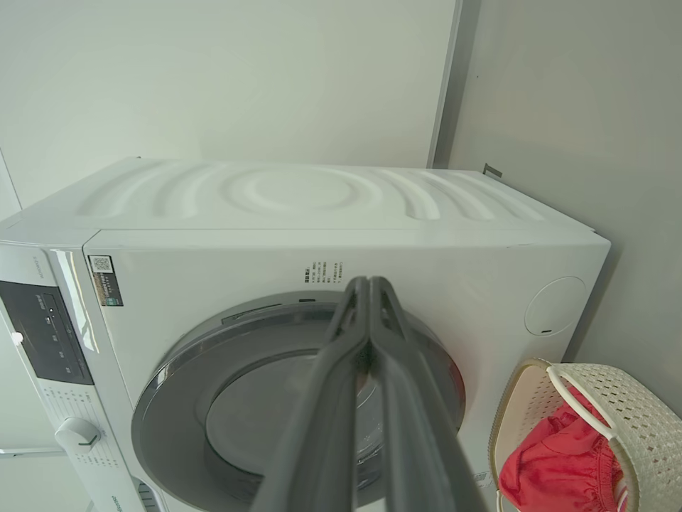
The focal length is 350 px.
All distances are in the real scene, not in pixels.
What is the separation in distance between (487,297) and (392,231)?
155mm

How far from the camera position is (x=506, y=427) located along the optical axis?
0.534 m

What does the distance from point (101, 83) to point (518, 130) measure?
98.8cm

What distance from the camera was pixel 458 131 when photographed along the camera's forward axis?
97.3cm

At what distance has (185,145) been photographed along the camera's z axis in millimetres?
940

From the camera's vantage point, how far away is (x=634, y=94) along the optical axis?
0.523m

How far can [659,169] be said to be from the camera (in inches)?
18.49

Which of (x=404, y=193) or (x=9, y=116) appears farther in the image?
(x=9, y=116)

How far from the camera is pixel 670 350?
0.422 metres

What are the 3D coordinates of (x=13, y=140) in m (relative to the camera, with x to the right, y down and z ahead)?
(-0.829, -0.292, 0.897)

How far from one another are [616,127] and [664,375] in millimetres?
390

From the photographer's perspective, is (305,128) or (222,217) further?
(305,128)

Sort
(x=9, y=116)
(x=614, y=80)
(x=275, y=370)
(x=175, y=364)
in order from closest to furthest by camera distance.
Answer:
1. (x=175, y=364)
2. (x=275, y=370)
3. (x=614, y=80)
4. (x=9, y=116)

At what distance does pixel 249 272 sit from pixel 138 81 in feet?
2.372

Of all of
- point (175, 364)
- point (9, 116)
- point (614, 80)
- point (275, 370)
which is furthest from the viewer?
point (9, 116)

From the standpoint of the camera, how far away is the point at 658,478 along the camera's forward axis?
313 millimetres

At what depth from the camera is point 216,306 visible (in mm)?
439

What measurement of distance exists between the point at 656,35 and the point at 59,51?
3.822 feet

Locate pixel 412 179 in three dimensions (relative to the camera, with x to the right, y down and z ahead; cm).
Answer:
(15.1, -16.3, 75.0)

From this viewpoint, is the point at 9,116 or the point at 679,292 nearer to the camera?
the point at 679,292

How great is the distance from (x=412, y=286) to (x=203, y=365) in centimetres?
27.4

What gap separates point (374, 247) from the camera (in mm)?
419

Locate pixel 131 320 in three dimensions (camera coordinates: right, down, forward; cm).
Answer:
(-25.5, 7.8, 42.4)
